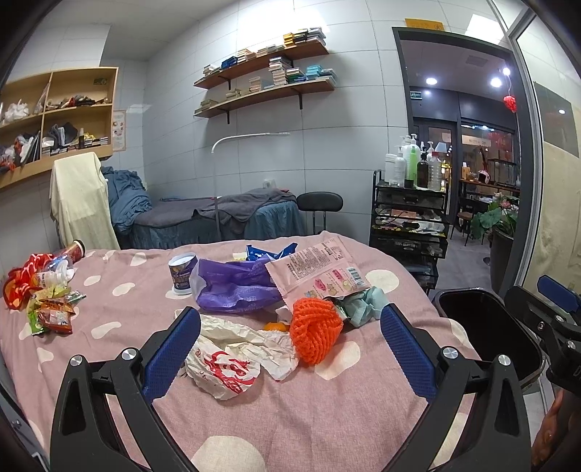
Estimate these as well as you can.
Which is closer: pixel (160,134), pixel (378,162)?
Pixel (378,162)
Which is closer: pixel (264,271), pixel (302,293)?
Pixel (302,293)
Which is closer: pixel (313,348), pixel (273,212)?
Pixel (313,348)
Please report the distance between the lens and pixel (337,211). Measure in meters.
1.52 meters
